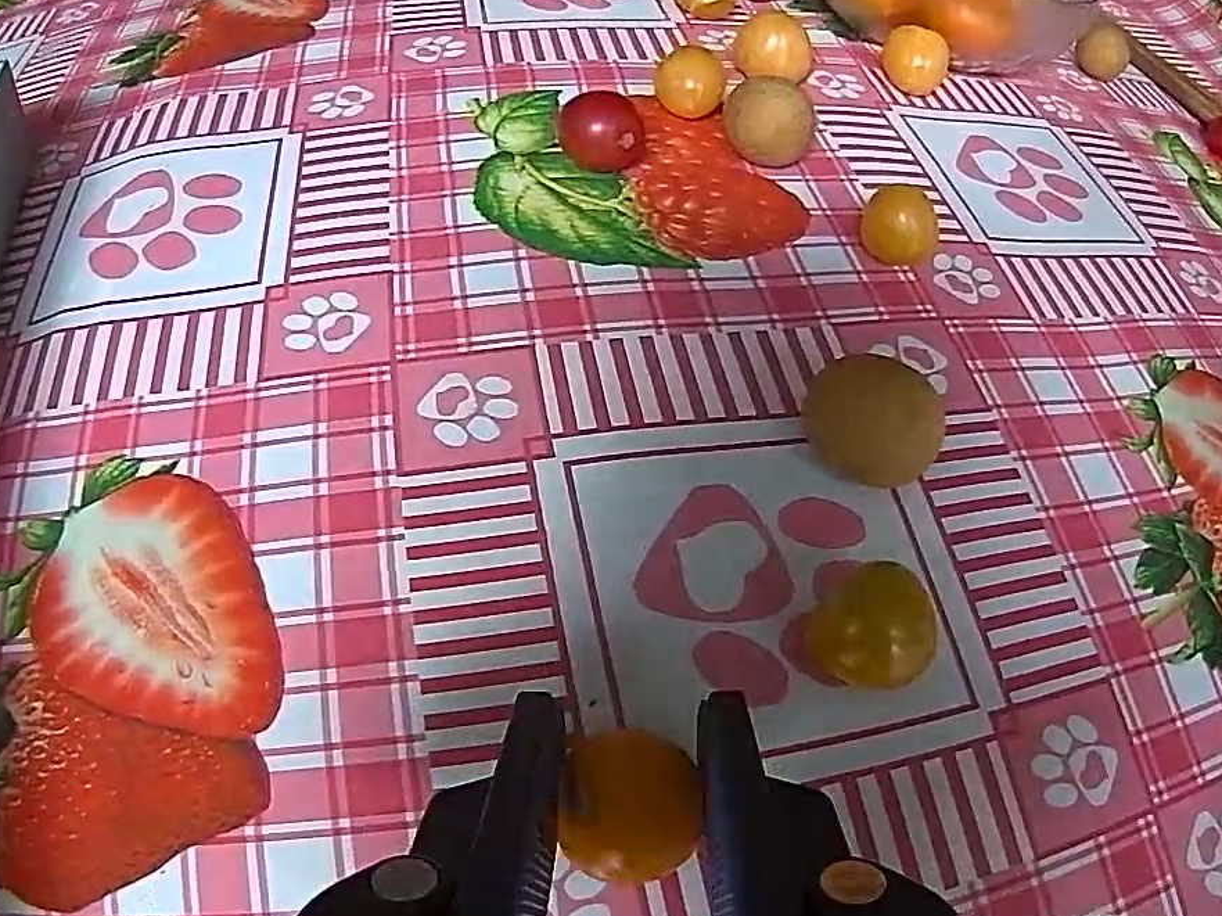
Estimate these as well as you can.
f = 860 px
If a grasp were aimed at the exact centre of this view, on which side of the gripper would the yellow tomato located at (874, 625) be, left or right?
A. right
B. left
A. right
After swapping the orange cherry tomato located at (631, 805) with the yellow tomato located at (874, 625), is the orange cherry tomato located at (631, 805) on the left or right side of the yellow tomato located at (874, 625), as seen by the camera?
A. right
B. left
A. right
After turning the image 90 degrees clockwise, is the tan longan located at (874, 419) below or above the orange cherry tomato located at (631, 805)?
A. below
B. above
A. below
